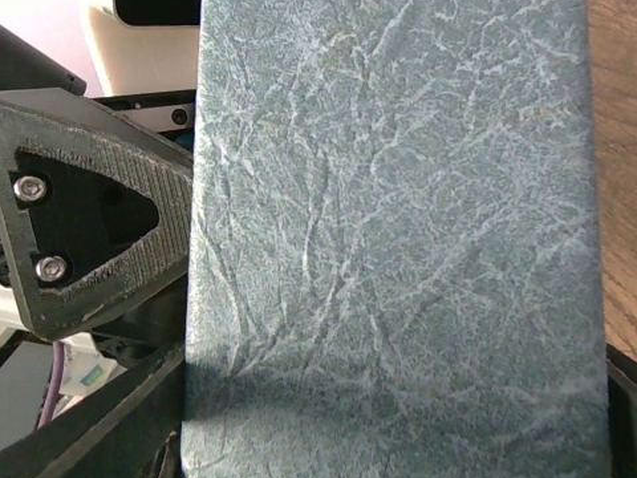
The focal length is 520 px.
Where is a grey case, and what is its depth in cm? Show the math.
Location: (396, 311)
Edge pixels: (194, 185), (595, 185)
Apparent size = 595 - 194 = 401 px
Actual size: about 6.3 cm
Distance from the camera = focal length * actual size / apparent size = 520 * 6.3 / 401 = 8.2 cm
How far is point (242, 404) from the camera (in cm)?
7.8
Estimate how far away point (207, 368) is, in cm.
8.0
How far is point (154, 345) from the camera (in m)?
0.370
